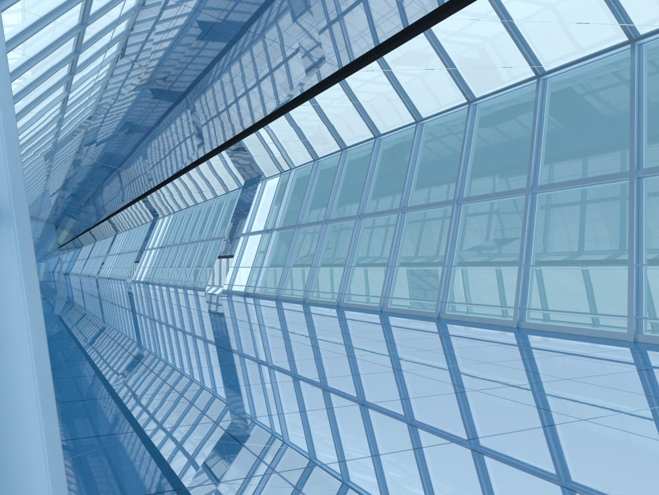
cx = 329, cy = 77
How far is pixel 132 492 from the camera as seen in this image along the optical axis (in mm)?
2222

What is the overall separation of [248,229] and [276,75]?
1287 cm

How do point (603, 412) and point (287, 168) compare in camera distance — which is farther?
point (287, 168)

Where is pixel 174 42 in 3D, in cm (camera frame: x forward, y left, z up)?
(799, 228, 51)

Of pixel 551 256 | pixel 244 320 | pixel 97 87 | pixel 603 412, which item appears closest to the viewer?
pixel 603 412

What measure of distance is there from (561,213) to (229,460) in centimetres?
5158

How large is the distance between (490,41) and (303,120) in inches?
184

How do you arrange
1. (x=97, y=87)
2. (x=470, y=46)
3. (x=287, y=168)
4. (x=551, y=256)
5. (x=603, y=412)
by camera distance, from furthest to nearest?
(x=551, y=256) → (x=287, y=168) → (x=97, y=87) → (x=470, y=46) → (x=603, y=412)

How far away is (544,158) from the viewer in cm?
5003

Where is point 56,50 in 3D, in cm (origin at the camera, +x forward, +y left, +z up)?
(908, 455, 45)

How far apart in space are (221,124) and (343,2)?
5.80 meters

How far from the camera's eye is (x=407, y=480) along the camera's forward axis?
2356 millimetres

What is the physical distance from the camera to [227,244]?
2057 cm

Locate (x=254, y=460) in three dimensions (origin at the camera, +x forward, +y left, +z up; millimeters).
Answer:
(2595, 357, -1822)

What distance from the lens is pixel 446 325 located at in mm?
9042

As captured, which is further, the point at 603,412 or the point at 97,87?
the point at 97,87

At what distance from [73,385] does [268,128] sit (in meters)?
7.14

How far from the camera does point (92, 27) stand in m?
8.00

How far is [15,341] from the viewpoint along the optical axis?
846 mm

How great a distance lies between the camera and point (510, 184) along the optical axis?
1880 inches

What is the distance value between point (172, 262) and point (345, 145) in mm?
43068

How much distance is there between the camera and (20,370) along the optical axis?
0.84 metres

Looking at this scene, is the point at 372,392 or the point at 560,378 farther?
the point at 560,378
